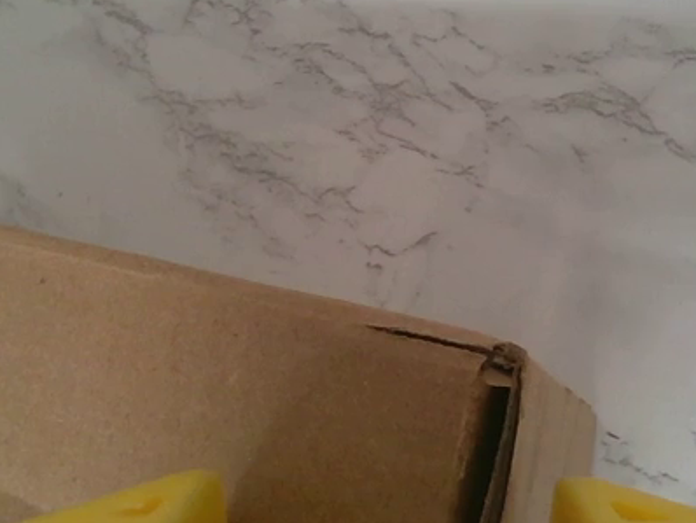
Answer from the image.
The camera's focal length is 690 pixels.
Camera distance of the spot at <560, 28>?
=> 253 mm
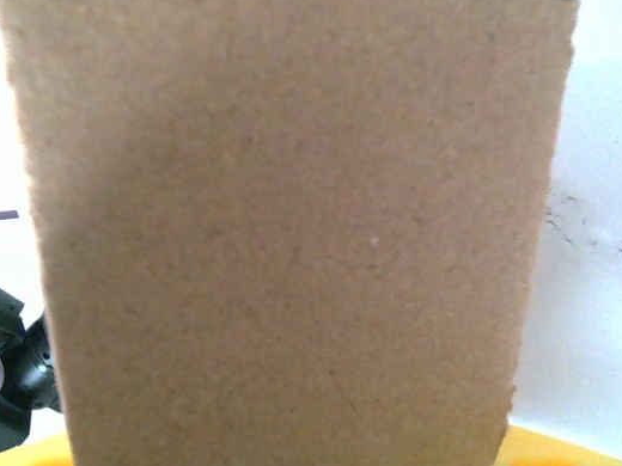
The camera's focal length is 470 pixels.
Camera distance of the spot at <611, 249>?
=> 134 mm
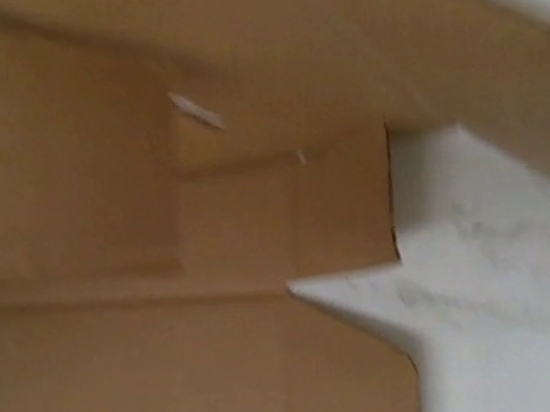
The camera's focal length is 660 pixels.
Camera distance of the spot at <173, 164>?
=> 144 mm
